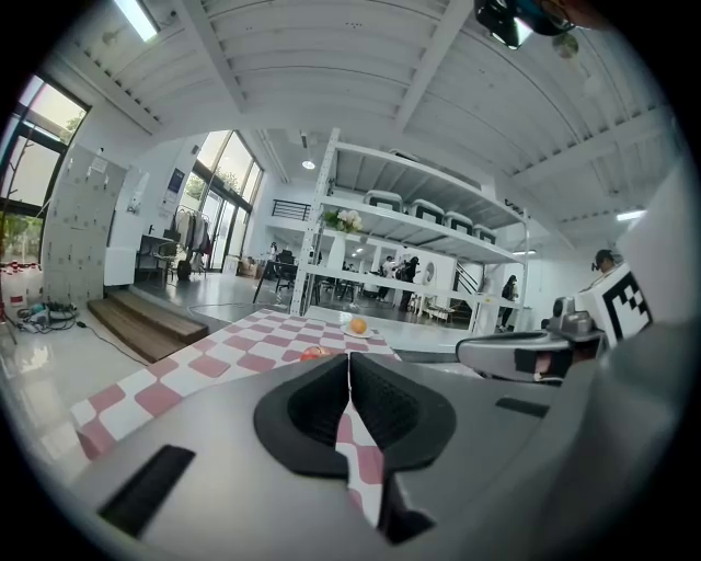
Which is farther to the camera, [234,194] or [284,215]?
[284,215]

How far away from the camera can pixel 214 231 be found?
3802 millimetres

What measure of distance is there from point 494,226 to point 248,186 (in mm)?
6693

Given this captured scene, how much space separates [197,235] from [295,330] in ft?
12.699

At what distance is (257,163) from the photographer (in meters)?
4.878

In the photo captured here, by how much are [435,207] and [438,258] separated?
12.732ft

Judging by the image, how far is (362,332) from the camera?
698 millimetres

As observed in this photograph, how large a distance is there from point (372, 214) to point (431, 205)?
1.846 feet

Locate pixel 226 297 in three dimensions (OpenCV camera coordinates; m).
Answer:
(-2.076, 0.337, 2.387)

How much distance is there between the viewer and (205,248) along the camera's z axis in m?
3.076

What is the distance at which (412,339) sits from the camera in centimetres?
114.0

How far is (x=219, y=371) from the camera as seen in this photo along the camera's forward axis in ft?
0.870

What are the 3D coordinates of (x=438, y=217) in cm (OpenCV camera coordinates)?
(70.9, -48.1, 118.8)

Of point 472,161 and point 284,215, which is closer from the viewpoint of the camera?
point 472,161

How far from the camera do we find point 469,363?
0.128m

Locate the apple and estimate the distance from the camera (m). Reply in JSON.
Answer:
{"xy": [312, 353], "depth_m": 0.328}

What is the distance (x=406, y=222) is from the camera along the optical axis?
101.0cm

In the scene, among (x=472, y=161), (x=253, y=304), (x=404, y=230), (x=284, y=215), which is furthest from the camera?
(x=284, y=215)
